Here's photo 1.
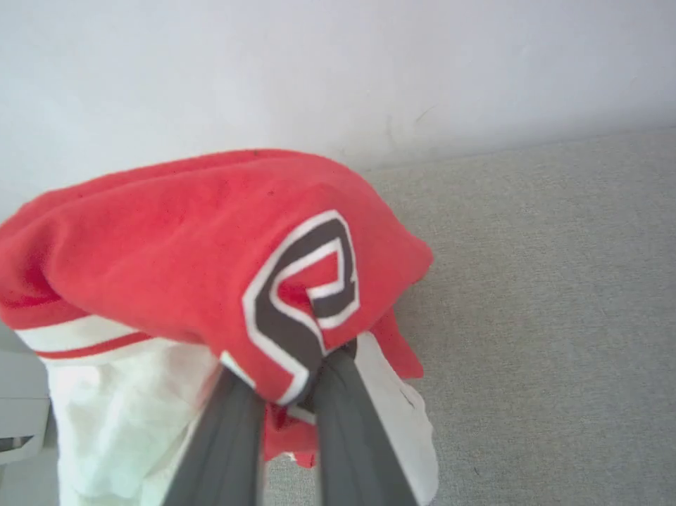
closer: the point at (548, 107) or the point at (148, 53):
The point at (148, 53)
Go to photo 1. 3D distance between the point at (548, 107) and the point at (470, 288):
0.240m
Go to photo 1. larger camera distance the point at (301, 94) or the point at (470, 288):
The point at (301, 94)
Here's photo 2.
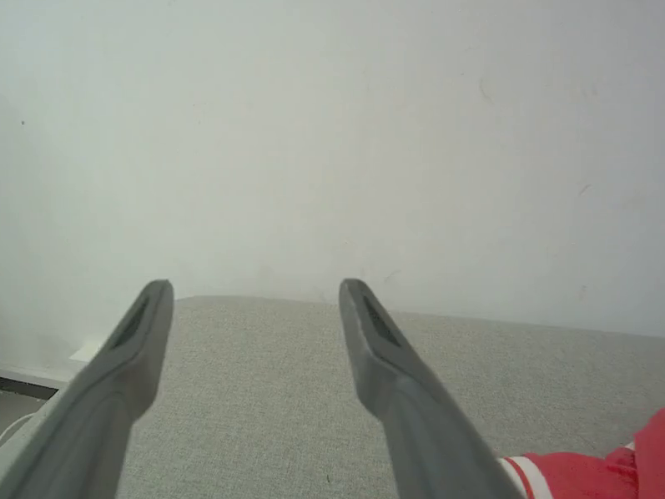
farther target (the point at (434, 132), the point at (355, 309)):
The point at (434, 132)
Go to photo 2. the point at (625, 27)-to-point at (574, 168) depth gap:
0.065m
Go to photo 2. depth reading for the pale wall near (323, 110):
0.495m
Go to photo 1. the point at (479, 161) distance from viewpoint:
0.381m
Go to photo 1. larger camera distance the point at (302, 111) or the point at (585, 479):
The point at (302, 111)
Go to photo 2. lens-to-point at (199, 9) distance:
0.458m
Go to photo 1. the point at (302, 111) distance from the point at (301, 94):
0.023m
